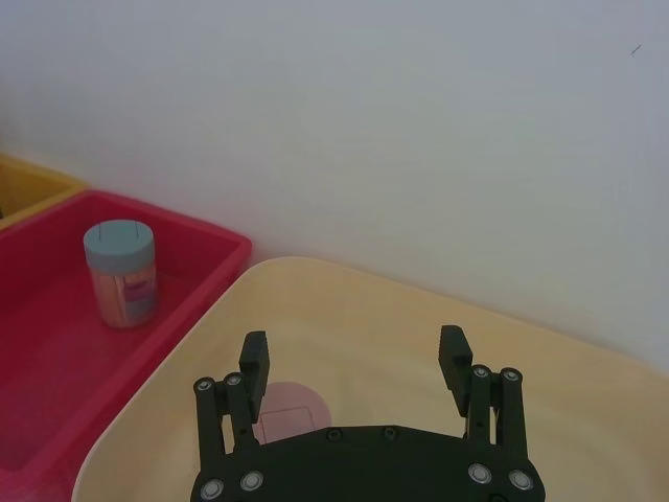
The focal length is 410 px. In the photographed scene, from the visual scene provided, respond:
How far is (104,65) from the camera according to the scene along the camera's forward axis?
340 millimetres

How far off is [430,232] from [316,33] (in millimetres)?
168

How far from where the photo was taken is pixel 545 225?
29.1 cm

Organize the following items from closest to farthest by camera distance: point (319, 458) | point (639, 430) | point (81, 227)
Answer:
1. point (319, 458)
2. point (639, 430)
3. point (81, 227)

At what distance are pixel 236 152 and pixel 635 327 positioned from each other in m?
0.35

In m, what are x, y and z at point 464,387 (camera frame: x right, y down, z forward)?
(0.046, 0.049, 0.147)

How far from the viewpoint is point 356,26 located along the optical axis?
267 mm

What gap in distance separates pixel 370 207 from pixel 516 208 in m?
0.11

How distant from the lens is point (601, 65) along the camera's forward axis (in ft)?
0.76

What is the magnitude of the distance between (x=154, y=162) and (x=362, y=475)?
35.2cm

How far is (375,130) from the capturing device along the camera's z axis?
299 mm

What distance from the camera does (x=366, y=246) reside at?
354mm

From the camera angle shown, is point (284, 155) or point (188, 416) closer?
point (188, 416)

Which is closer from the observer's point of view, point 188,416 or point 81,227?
point 188,416

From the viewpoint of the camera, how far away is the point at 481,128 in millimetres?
272

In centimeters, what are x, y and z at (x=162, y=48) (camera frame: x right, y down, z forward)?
(-13.6, -15.9, 31.9)

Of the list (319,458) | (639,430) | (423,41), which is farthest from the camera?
(639,430)

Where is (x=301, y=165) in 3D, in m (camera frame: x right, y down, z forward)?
(-0.028, -0.069, 0.335)

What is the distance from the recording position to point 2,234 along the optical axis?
316mm

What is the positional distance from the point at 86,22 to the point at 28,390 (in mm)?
285

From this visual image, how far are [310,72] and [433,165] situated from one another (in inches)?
4.35

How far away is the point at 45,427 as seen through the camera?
270 millimetres
